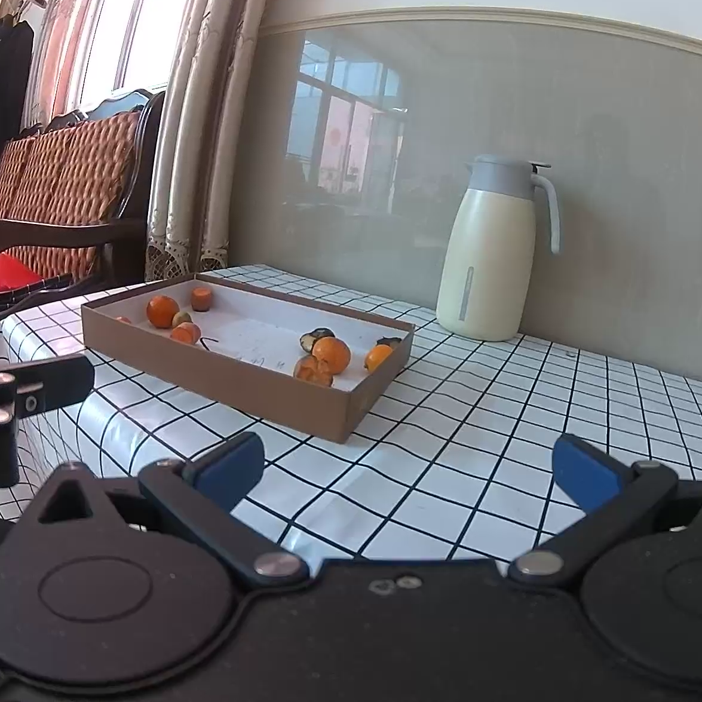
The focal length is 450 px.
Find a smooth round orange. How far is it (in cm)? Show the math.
Pixel: (332, 349)
Endpoints: (318, 339), (347, 366)
Size in the image = sqrt((347 - 318)^2 + (366 - 339)^2) = 40 px
Actual size ≈ 4.0 cm
Depth = focal length * actual size / size in the image = 450 * 4.0 / 40 = 45.0 cm
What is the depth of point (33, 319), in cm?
43.0
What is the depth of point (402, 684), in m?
0.036
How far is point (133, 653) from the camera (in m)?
0.033
